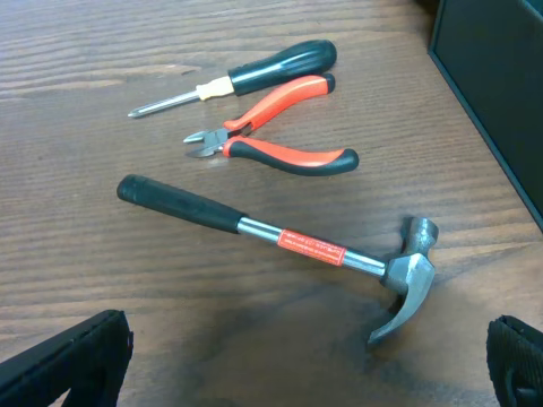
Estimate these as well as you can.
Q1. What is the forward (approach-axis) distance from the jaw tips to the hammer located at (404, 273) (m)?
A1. 0.07 metres

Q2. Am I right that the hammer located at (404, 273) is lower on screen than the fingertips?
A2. no

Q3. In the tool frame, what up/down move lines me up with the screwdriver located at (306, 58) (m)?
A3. 0.05 metres up

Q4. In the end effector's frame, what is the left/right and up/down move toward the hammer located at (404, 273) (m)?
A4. 0.04 metres right / 0.03 metres down

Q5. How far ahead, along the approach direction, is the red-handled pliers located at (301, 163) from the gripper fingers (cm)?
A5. 13 centimetres

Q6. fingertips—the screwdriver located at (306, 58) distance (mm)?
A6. 205 millimetres

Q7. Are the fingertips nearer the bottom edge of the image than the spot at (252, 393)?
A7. no

